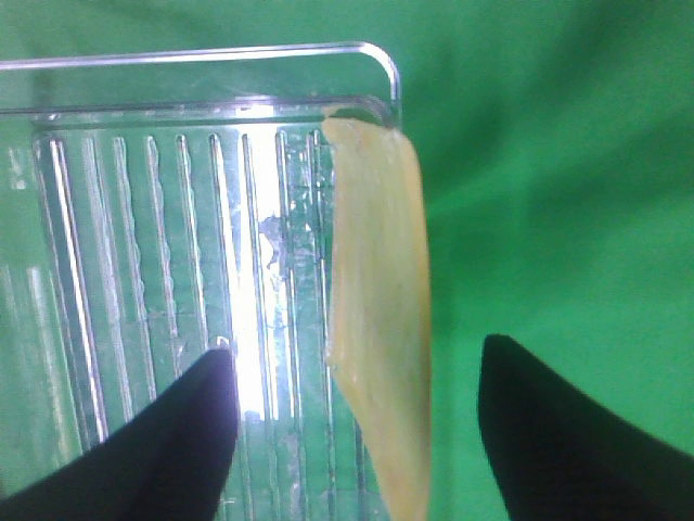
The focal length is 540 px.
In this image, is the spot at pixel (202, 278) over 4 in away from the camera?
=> yes
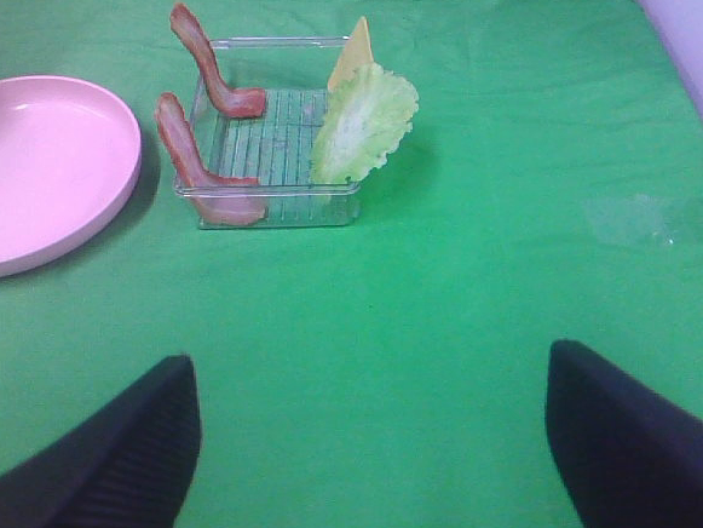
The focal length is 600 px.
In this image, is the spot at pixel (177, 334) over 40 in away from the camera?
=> no
